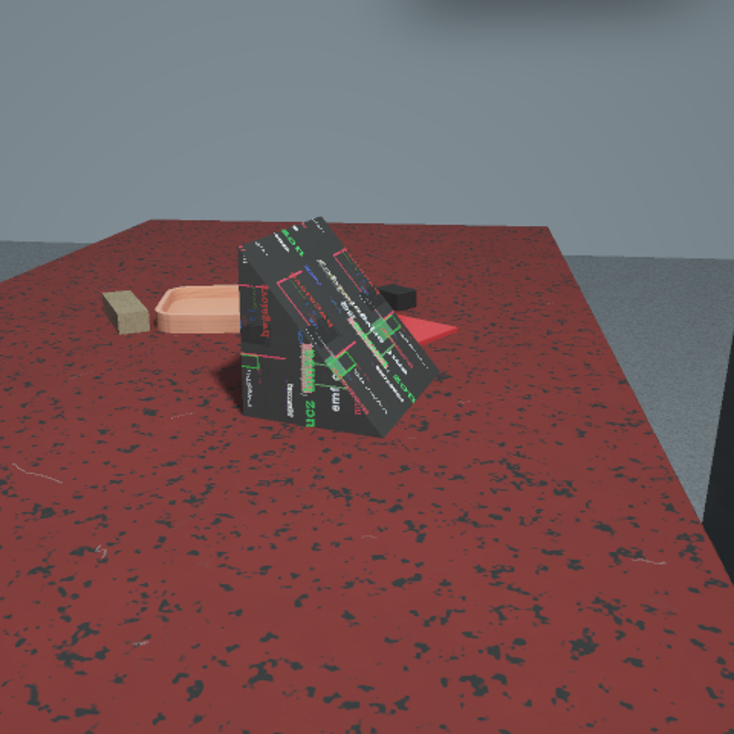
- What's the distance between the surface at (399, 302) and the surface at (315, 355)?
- Roughly 24.8 cm
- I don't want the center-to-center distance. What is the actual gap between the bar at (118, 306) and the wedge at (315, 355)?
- Roughly 14.2 cm
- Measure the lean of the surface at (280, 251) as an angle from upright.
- Roughly 41°
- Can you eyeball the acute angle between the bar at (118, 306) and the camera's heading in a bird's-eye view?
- Roughly 27°
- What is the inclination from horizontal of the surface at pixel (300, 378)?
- Roughly 90°
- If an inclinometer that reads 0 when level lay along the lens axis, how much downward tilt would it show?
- Roughly 19°
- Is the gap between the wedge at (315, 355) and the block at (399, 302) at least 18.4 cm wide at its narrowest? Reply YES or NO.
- NO
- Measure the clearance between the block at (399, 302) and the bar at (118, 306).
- Roughly 18.5 cm
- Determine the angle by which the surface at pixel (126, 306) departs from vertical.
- Roughly 89°
